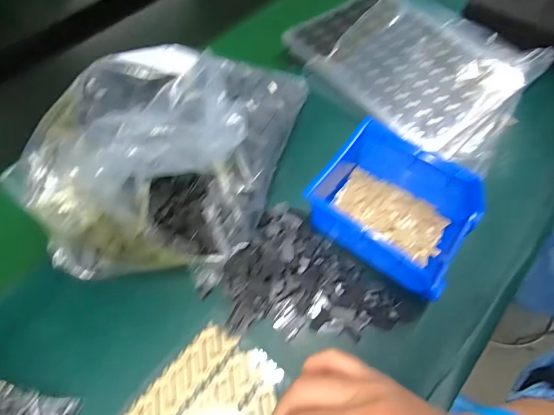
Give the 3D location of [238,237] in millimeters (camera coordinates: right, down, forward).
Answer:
(-34, 27, 297)

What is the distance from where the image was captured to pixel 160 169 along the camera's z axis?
10.29 inches

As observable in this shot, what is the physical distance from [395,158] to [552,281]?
416 mm

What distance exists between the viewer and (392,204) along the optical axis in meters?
0.337

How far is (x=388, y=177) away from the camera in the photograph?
0.355 metres

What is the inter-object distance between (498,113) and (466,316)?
25.8cm

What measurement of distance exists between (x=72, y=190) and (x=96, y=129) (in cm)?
5.1

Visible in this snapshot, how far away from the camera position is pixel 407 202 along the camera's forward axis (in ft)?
1.103

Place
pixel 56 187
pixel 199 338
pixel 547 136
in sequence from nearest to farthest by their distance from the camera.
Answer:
pixel 56 187 < pixel 199 338 < pixel 547 136

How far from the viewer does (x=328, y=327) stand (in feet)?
0.959

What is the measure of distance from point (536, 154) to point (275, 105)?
325 millimetres

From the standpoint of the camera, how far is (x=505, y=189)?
1.250 feet

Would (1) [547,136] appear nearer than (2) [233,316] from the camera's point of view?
No

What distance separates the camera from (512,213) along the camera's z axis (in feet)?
1.172

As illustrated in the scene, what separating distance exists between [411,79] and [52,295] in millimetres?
458

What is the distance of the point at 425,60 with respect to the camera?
425 mm

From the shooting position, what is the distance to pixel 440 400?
0.856 ft

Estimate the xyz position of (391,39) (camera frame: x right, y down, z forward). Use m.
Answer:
(0.156, -0.226, 0.439)

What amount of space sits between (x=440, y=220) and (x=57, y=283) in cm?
37.7

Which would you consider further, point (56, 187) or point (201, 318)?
point (201, 318)

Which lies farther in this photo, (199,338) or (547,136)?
(547,136)

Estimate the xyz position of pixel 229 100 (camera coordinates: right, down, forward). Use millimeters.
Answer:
(-41, -95, 298)

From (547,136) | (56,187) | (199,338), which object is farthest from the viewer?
(547,136)
